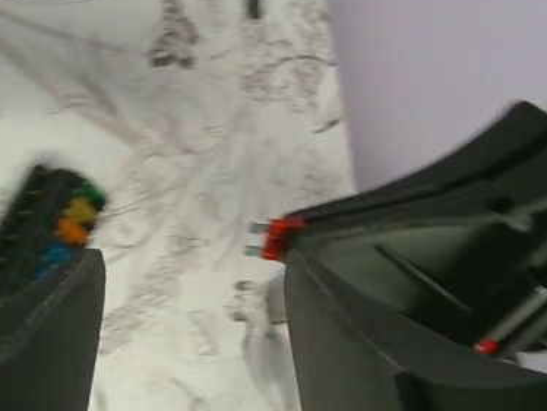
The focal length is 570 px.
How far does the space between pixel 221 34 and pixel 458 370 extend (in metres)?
0.520

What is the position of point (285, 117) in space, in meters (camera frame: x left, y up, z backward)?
(-0.013, 0.098, -0.645)

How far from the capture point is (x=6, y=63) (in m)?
0.332

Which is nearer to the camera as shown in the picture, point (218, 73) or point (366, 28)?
point (218, 73)

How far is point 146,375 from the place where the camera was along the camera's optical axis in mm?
397

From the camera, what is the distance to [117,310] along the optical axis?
0.382 metres

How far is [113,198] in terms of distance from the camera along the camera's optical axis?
0.394m

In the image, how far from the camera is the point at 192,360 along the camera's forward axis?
44.3 cm

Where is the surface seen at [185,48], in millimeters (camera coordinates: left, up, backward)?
(78, 138, -498)

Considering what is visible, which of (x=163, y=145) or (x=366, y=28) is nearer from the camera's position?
(x=163, y=145)

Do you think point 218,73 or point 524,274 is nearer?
point 524,274

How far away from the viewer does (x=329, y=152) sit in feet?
2.409

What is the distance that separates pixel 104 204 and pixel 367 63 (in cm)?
56.1

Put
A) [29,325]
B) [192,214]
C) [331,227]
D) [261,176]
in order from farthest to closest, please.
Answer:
[261,176]
[192,214]
[331,227]
[29,325]

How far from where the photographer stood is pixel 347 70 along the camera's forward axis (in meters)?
0.821

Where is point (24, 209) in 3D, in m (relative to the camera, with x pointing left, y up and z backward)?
(0.144, -0.003, -0.317)

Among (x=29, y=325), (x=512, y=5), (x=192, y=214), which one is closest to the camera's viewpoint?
(x=29, y=325)

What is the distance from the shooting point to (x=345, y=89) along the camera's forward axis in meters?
0.822

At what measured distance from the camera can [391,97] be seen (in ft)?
2.645

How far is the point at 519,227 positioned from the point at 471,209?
2.0 cm

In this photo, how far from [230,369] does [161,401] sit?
89mm

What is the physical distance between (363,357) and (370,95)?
0.759 metres

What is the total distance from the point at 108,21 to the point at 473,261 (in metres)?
0.316
